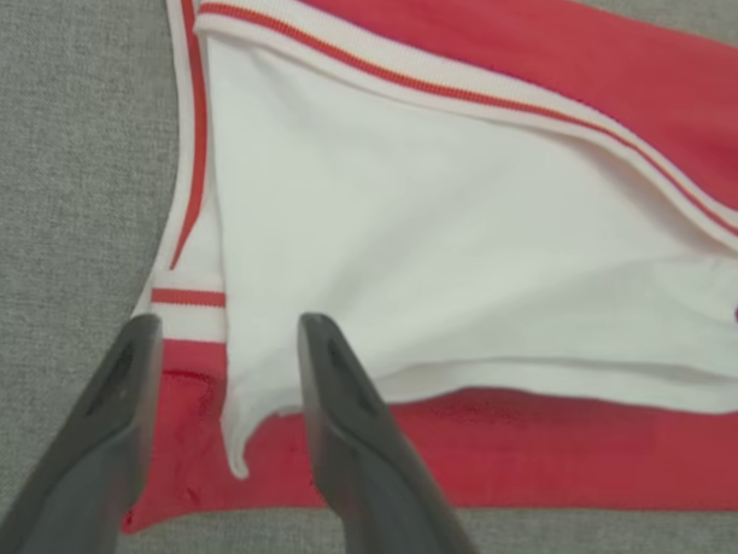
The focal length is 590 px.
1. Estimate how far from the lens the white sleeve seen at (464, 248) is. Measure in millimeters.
159
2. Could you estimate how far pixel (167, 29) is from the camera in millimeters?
171
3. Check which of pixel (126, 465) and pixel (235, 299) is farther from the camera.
pixel (235, 299)
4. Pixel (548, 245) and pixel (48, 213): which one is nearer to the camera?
pixel (48, 213)
